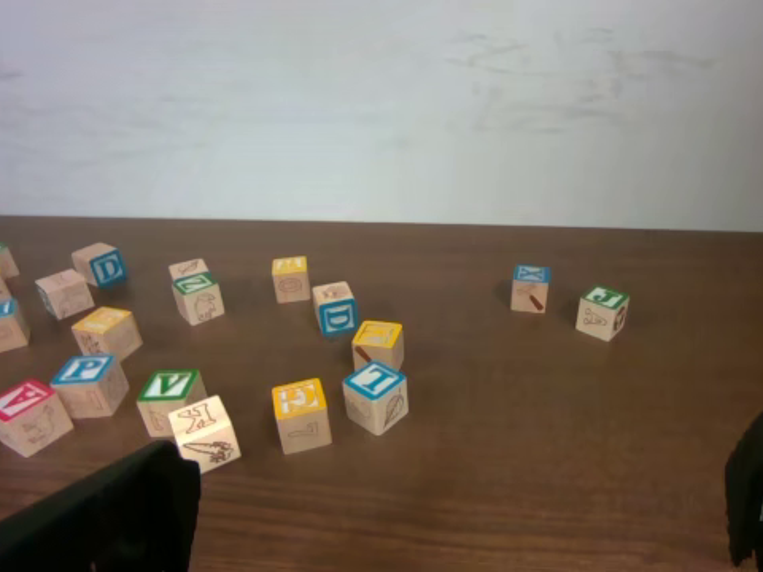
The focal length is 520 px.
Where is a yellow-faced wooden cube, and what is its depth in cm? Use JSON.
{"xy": [107, 332], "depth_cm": 38.8}
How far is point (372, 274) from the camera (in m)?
0.528
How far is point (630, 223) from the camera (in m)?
0.628
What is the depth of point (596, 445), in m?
0.322
